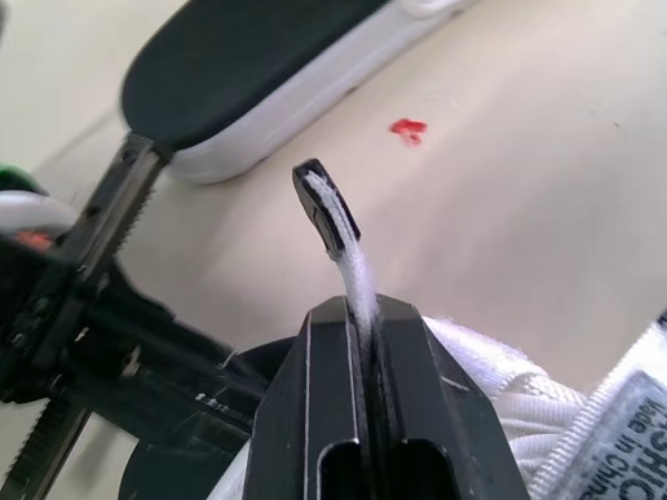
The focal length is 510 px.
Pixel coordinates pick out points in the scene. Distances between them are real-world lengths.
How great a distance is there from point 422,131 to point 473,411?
0.122 meters

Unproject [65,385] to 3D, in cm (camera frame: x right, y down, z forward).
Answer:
(-7.3, 3.7, 13.3)

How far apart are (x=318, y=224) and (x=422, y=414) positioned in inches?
1.62

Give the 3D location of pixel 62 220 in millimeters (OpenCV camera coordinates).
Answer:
(-82, -9, 151)

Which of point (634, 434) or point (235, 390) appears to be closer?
point (634, 434)

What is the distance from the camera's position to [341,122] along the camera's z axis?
0.186 meters

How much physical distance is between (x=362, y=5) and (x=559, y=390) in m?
0.137

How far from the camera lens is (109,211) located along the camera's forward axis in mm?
141

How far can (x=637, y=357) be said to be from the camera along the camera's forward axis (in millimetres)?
100

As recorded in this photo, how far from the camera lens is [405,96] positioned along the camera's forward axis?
0.594 feet

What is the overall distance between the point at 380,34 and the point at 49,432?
0.537 ft

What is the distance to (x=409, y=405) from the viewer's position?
65 mm

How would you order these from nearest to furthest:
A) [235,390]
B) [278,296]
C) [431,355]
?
[431,355], [235,390], [278,296]

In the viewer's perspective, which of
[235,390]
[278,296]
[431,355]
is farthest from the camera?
[278,296]

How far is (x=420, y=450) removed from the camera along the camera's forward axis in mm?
61

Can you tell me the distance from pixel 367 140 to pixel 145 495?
130mm

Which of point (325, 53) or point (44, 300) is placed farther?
point (325, 53)

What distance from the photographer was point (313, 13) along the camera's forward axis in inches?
6.92

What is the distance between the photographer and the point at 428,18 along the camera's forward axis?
0.601 ft

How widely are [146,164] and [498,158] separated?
0.347ft

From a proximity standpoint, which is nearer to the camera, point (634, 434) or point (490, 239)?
point (634, 434)

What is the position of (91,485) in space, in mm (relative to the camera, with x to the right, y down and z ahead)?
(-76, 74, 152)

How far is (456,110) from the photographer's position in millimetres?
170
